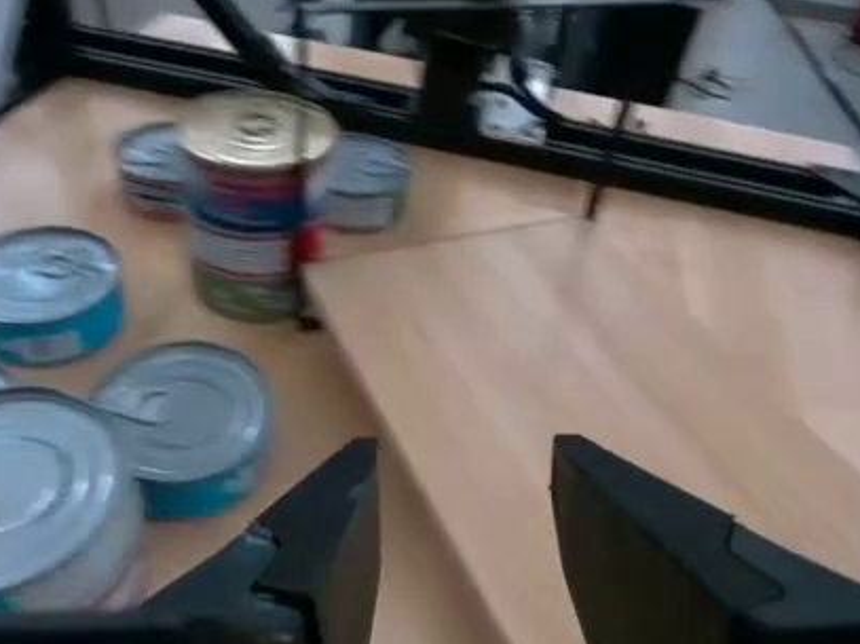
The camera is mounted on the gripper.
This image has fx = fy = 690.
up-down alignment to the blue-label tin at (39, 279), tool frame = down: 4 cm
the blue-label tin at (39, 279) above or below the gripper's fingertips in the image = above
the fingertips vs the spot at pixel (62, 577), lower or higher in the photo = higher
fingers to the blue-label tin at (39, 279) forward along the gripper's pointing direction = 27 cm
